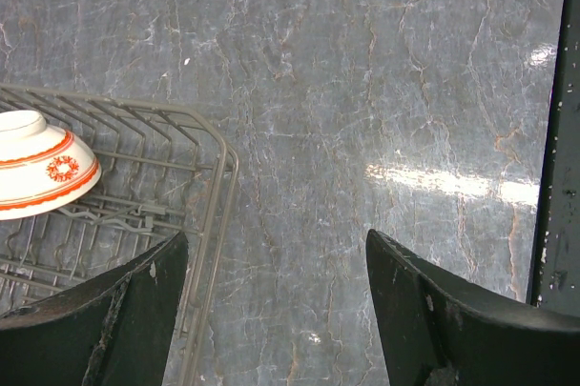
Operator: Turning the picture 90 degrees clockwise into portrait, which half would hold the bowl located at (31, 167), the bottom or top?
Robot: top
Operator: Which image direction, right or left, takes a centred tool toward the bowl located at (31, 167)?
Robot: left
